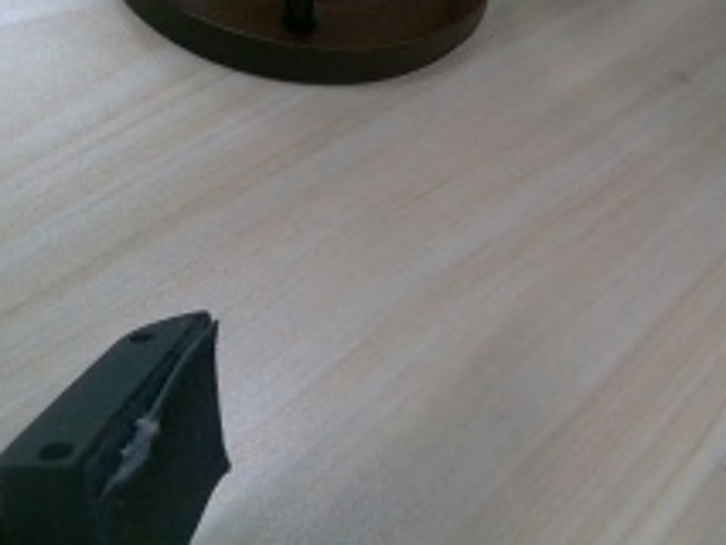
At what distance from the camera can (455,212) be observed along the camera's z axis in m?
0.170

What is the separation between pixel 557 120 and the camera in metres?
0.195

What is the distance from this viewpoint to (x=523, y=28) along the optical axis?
21.6 centimetres

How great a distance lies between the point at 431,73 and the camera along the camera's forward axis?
0.197 metres

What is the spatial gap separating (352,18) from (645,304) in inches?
3.90

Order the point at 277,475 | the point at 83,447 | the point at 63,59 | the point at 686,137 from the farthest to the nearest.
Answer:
the point at 686,137 → the point at 63,59 → the point at 277,475 → the point at 83,447

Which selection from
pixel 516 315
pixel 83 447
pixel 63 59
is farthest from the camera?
pixel 63 59

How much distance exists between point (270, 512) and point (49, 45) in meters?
0.123

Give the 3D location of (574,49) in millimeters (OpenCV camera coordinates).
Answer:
(62, -65, 215)

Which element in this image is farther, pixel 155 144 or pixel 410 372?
pixel 155 144

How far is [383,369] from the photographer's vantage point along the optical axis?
0.471ft

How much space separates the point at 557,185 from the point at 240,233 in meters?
0.078

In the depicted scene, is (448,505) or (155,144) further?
(155,144)

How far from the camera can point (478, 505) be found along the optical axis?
5.12 inches

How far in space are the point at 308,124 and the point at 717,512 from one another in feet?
0.402

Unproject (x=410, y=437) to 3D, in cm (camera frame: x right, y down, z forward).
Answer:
(0.9, 3.1, 13.6)

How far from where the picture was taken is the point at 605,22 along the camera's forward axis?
22.5cm

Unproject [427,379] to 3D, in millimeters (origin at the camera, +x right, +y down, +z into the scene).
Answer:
(13, 21, 144)

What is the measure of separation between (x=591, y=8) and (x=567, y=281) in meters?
0.109

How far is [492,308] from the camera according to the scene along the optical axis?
15.6cm

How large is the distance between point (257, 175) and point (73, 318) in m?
0.051

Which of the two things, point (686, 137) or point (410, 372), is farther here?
point (686, 137)

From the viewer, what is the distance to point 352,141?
17.8cm
